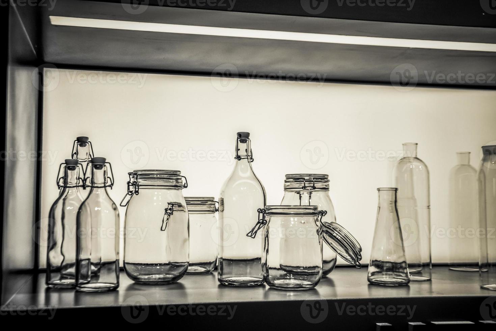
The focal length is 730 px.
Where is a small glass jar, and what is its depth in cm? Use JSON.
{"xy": [156, 227], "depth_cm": 144.8}
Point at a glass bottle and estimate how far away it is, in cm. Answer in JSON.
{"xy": [240, 221], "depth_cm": 145.4}
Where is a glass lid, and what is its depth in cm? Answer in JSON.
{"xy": [342, 243], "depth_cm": 140.0}
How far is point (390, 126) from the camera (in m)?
1.792
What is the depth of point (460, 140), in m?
1.822
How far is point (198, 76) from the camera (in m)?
1.703
